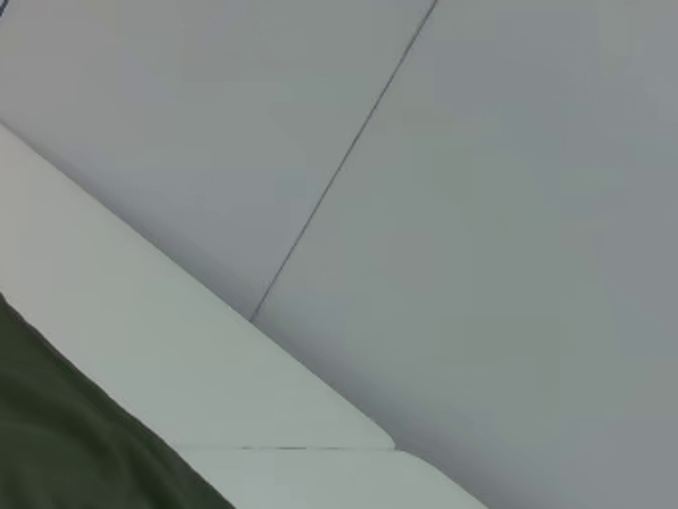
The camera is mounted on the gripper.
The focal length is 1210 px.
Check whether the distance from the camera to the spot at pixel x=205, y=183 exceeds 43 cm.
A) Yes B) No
A
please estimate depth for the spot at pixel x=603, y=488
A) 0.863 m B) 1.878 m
A
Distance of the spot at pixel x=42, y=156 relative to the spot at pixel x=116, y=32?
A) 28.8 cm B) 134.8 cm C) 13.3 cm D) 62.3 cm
C
